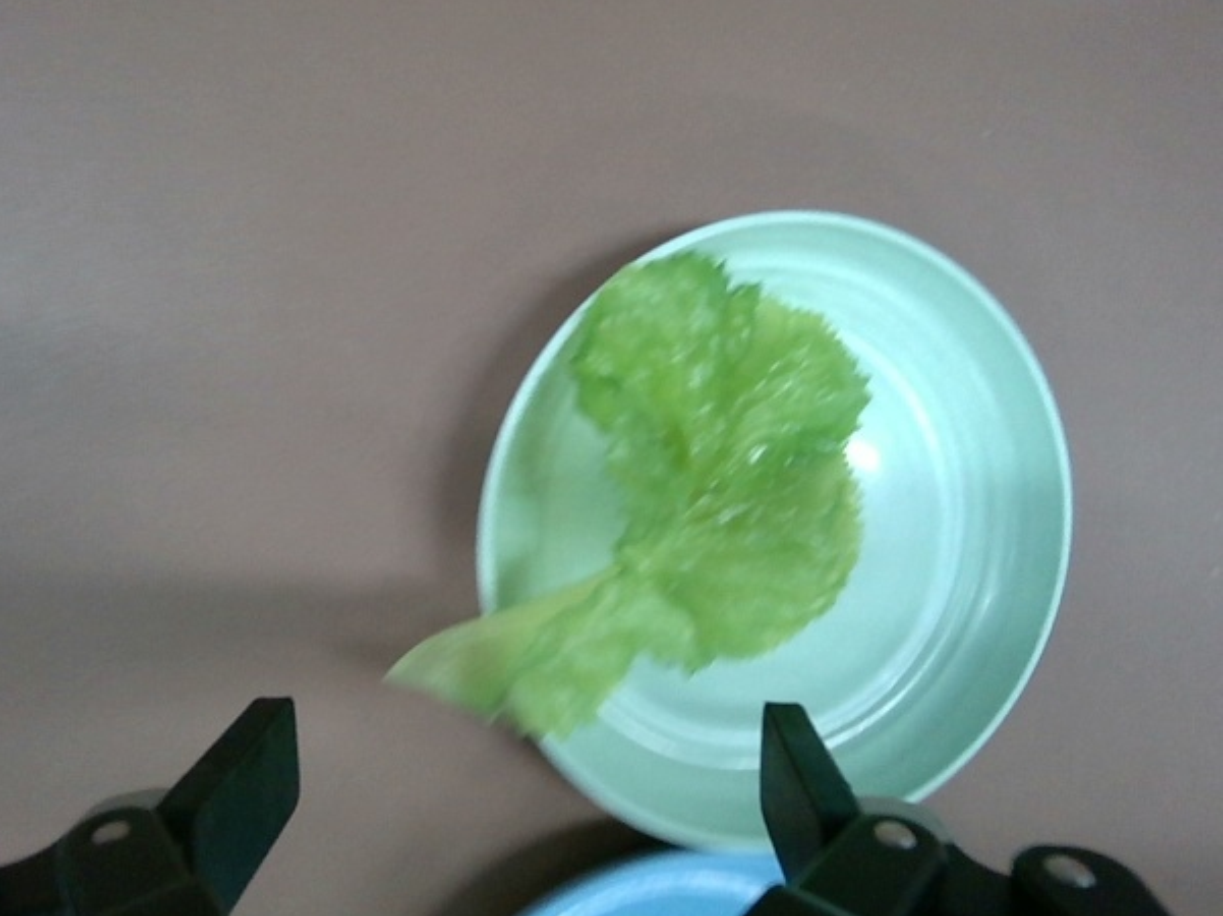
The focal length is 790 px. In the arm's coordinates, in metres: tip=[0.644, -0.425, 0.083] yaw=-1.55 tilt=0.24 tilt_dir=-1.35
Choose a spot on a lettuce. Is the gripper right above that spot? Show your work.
Lettuce: at (735, 481)
Going straight down, the gripper lands at: (496, 669)
Error right in the picture ≈ 0.077 m
Error up in the picture ≈ 0.047 m
Picture right, in the arm's axes = (cos(yaw), sin(yaw)) = (cos(-1.55), sin(-1.55)) = (0.021, -1.000)
Picture up, in the arm's axes = (-sin(yaw), cos(yaw)) = (1.000, 0.021)
Move = error right · picture right + error up · picture up = 0.077 · (0.021, -1.000) + 0.047 · (1.000, 0.021) = (0.049, -0.076) m
Target = tip + move = (0.644, -0.425) + (0.049, -0.076) = (0.693, -0.501) m
Length of the move = √(0.049² + (-0.076)²) = 0.090 m
Lined up (within 0.02 m)? 0.090 ≥ 0.02, so no
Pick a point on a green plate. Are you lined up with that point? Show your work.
Green plate: at (979, 463)
Going straight down, the gripper lands at: (496, 669)
Error right in the picture ≈ 0.169 m
Error up in the picture ≈ 0.049 m
Picture right, in the arm's axes = (cos(yaw), sin(yaw)) = (cos(-1.55), sin(-1.55)) = (0.021, -1.000)
Picture up, in the arm's axes = (-sin(yaw), cos(yaw)) = (1.000, 0.021)
Move = error right · picture right + error up · picture up = 0.169 · (0.021, -1.000) + 0.049 · (1.000, 0.021) = (0.053, -0.168) m
Target = tip + move = (0.644, -0.425) + (0.053, -0.168) = (0.697, -0.593) m
Length of the move = √(0.053² + (-0.168)²) = 0.176 m
Lined up (within 0.02 m)? 0.176 ≥ 0.02, so no
